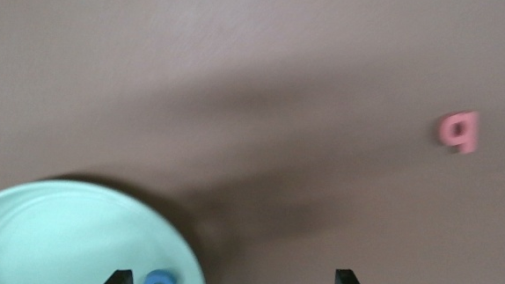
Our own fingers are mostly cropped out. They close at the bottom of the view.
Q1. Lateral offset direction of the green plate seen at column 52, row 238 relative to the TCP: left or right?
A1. left

